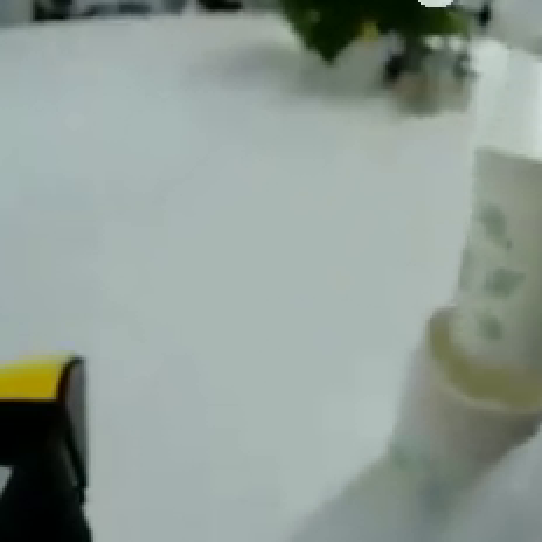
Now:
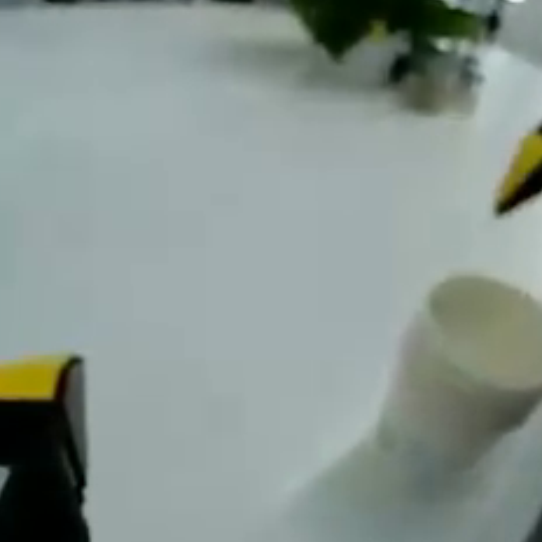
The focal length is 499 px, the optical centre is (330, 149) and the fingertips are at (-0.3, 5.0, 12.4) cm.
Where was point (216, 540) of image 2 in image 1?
out of view
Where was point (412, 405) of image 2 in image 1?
[422, 422]
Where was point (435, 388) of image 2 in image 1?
[445, 407]
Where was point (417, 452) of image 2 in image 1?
[430, 466]
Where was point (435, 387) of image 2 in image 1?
[445, 406]
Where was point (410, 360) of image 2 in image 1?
[417, 380]
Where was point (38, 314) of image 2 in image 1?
[39, 334]
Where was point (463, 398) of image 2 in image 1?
[474, 415]
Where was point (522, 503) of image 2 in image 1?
[538, 508]
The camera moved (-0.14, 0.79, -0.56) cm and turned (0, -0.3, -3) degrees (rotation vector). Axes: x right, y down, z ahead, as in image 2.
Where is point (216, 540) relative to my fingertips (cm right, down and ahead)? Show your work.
In image 1: out of view, so can't triangulate
Depth: about 17.6 cm
Right of the camera: about -5.4 cm
Down from the camera: about 18.4 cm
From the fingertips = (right, down, depth) - fingertips = (-5.4, 18.4, 17.6) - (-0.3, 5.0, 12.4) = (-5.1, 13.4, 5.2) cm
Would the fingertips close on that exact spot? no
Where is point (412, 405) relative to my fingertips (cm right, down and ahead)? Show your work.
In image 1: (422, 422)
Lens distortion: too large to triangulate
Depth: about 20.3 cm
Right of the camera: about 3.7 cm
Down from the camera: about 11.6 cm
From the fingertips = (right, down, depth) - fingertips = (3.7, 11.6, 20.3) - (-0.3, 5.0, 12.4) = (4.0, 6.6, 7.9) cm
Would the fingertips close on that exact spot? no
